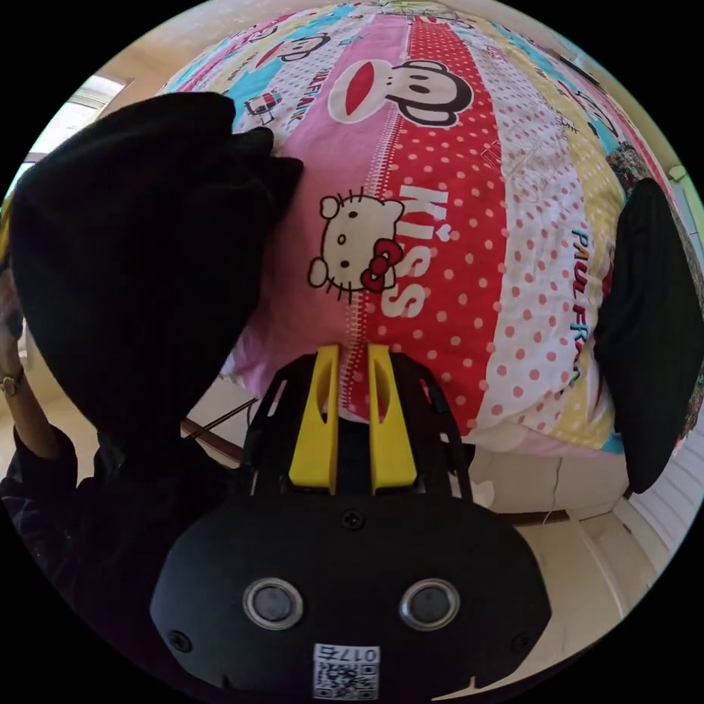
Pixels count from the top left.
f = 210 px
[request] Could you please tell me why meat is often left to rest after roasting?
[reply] Resting helps the meat hold on to more of its juices when it is carved.
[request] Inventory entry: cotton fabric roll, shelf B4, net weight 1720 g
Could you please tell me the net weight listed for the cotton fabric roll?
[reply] The listed net weight is 1720 g.
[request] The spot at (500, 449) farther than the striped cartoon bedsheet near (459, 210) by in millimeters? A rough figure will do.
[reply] 29
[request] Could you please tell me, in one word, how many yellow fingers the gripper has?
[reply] Two
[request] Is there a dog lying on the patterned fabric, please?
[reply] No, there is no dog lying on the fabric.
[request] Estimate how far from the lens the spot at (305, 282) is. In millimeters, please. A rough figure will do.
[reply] 153
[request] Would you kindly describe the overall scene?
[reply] A gripper is held in front of a bed covered in colourful striped fabric with cartoon characters and lettering. Dark fabric items are visible on the left and right, and part of a person's arm wearing a watch can be seen at the left edge. Light comes in from a window in the upper left.
